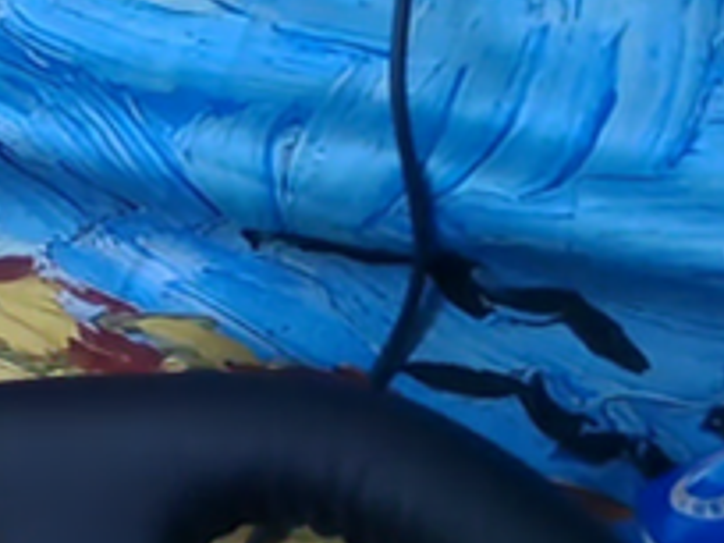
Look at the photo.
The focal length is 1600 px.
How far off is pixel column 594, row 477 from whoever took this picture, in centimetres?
40.9 cm
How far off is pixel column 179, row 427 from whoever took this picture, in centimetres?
30.9 cm
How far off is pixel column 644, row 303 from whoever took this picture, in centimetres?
38.9 cm
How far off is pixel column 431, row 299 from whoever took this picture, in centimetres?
39.5 cm
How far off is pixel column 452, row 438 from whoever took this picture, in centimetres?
30.3 cm
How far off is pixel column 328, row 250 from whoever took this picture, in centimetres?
39.2 cm
